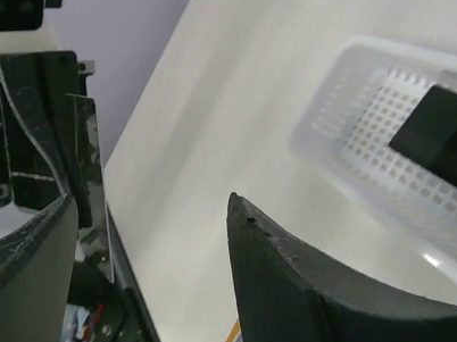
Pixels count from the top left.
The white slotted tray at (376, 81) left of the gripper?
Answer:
no
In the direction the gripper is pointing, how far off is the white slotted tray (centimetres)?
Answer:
19.2 centimeters
